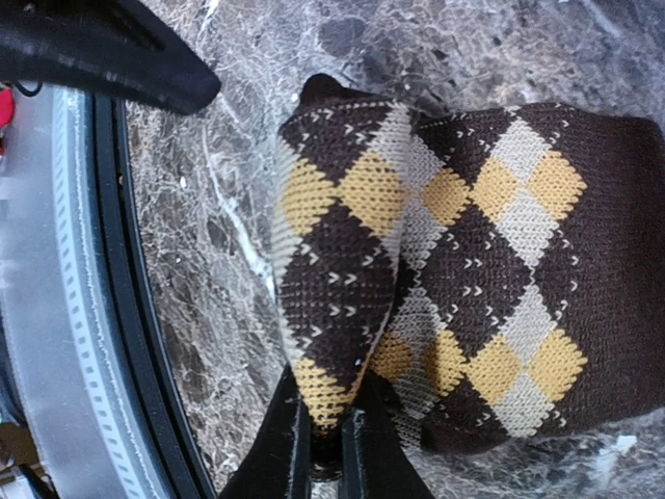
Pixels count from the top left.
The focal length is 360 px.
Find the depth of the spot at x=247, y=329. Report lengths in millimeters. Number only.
129
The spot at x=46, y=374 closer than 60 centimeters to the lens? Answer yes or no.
yes
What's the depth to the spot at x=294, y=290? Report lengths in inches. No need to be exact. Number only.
3
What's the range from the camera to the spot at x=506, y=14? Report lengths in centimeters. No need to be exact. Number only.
8
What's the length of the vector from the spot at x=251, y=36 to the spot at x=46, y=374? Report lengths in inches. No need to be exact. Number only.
15
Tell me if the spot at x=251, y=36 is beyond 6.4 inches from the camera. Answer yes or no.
no
